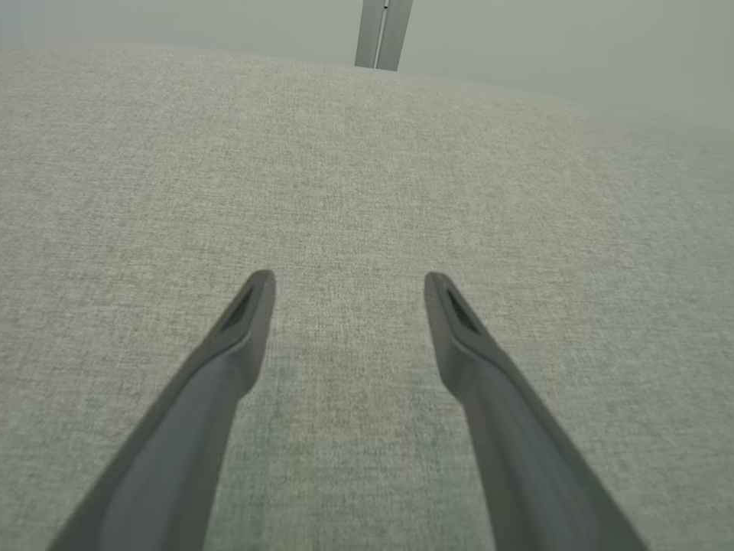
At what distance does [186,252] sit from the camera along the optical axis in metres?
0.148

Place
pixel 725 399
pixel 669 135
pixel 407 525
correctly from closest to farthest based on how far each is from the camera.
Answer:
pixel 407 525 < pixel 725 399 < pixel 669 135

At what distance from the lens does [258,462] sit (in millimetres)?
108

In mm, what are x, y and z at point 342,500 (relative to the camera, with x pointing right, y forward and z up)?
(-7, 107, -64)

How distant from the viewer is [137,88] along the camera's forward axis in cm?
22.8

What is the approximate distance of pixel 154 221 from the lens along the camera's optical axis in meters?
0.155

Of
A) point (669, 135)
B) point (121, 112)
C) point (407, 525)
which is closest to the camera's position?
point (407, 525)

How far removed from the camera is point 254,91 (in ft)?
0.811

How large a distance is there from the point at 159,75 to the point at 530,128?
0.270m

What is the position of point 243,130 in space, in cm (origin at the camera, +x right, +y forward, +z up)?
(-7.2, 21.0, 8.5)

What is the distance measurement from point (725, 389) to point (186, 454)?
0.198 m

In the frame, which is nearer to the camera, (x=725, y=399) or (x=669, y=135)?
(x=725, y=399)

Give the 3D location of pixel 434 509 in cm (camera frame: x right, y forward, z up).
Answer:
(2.0, 11.1, -6.8)

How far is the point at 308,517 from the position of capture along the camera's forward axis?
0.104 meters

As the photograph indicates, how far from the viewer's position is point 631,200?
23.0cm

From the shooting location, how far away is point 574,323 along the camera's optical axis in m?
0.160

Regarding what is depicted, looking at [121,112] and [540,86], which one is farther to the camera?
[540,86]

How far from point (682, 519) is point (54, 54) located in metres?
0.437

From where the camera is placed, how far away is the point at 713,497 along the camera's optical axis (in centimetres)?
12.9

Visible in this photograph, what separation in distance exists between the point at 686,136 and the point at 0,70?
0.553m

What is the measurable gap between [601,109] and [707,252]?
0.195 meters

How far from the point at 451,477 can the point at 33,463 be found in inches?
4.77
